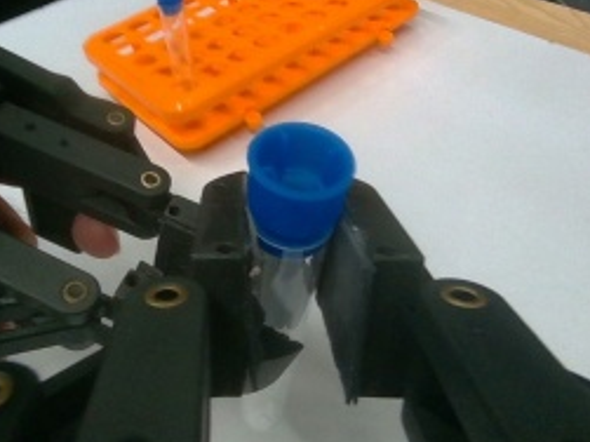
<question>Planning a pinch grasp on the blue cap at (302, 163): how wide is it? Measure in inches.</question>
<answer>Something like 0.6 in.</answer>
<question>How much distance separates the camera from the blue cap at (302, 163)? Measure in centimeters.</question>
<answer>It's 8.7 cm away.</answer>
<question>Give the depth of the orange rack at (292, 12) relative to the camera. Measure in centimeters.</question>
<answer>The depth is 36.1 cm.</answer>
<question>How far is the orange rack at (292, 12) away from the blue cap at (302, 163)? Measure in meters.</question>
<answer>Estimated: 0.301 m.</answer>
